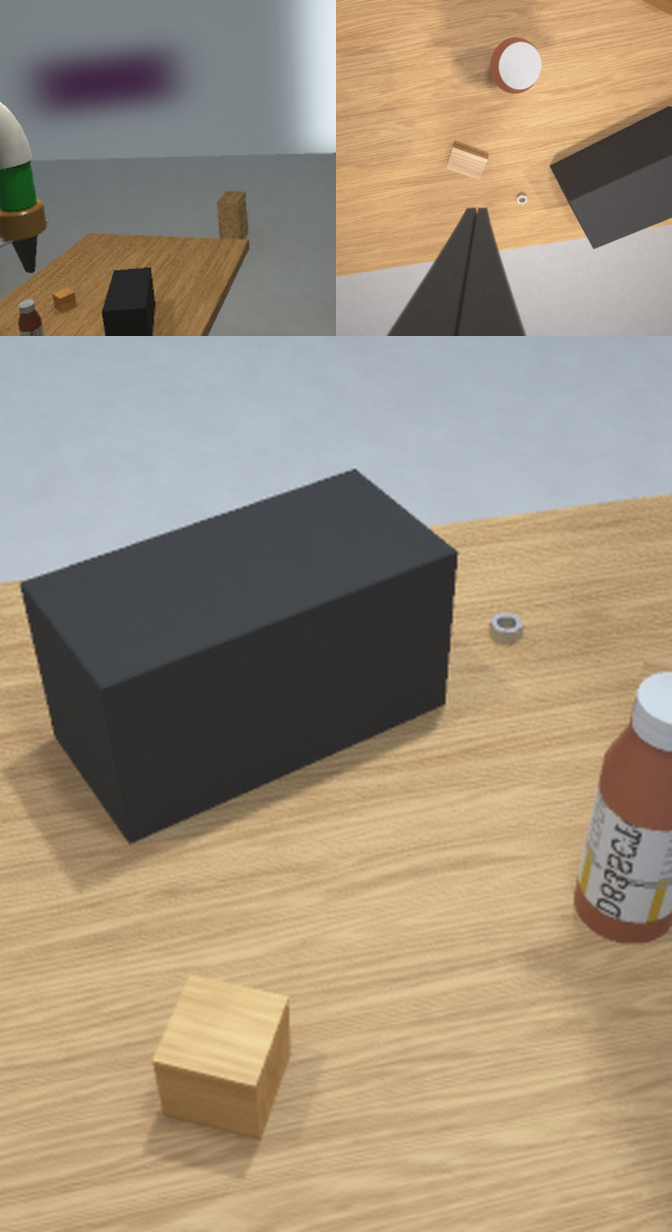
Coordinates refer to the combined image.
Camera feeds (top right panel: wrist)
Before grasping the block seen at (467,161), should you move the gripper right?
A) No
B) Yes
A) No
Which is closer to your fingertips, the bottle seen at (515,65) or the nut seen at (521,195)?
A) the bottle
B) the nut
A) the bottle
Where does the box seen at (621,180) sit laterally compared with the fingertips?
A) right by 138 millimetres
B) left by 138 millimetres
A) right by 138 millimetres
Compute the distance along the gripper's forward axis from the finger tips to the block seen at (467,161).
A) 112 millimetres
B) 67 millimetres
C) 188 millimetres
C) 188 millimetres
